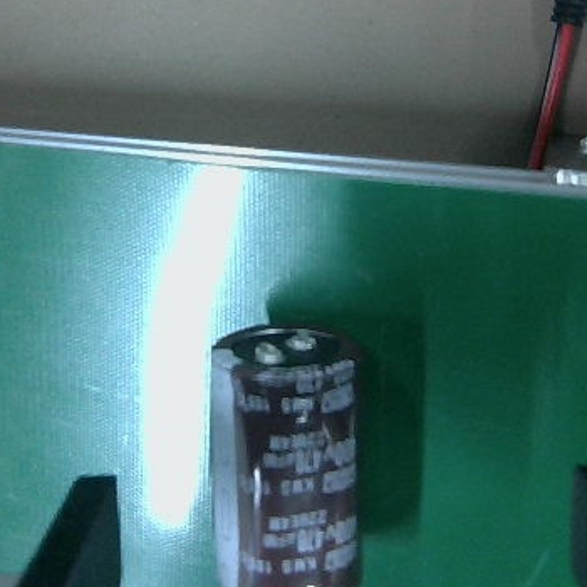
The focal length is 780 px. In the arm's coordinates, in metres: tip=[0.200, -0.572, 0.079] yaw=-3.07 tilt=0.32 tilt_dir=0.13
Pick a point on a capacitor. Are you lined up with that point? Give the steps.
Capacitor: pixel (284, 383)
Going straight down, the gripper lands at: (341, 489)
Error right in the picture ≈ -0.006 m
Error up in the picture ≈ 0.028 m
Picture right, in the arm's axes = (cos(yaw), sin(yaw)) = (cos(-3.07), sin(-3.07)) = (-0.997, -0.072)
Picture up, in the arm's axes = (-sin(yaw), cos(yaw)) = (0.072, -0.997)
Move = error right · picture right + error up · picture up = -0.006 · (-0.997, -0.072) + 0.028 · (0.072, -0.997) = (0.008, -0.027) m
Goal = tip + move = (0.200, -0.572) + (0.008, -0.027) = (0.208, -0.599) m
Distance to move = √(0.008² + (-0.027)²) = 0.028 m
Lined up (within 0.02 m)? 0.028 ≥ 0.02, so no
